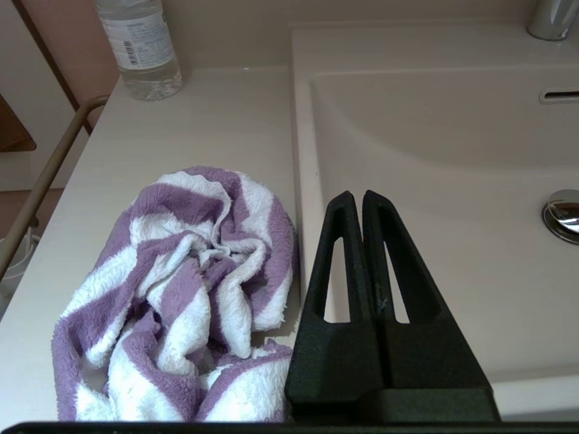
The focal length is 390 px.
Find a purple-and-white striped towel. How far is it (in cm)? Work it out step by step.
Location: (182, 290)
Edges: (74, 292), (286, 295)
Span in the image = √((286 - 74)² + (295 - 292)²) = 212 px
Actual span ≈ 12.7 cm
Depth = focal length · actual span / span in the image = 390 · 12.7 / 212 = 23.4 cm
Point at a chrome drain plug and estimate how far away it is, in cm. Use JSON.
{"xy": [576, 214], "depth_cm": 41.7}
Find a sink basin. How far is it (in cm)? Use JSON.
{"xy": [432, 125], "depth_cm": 46.1}
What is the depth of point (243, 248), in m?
0.26
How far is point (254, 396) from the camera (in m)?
0.19
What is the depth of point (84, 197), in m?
0.38
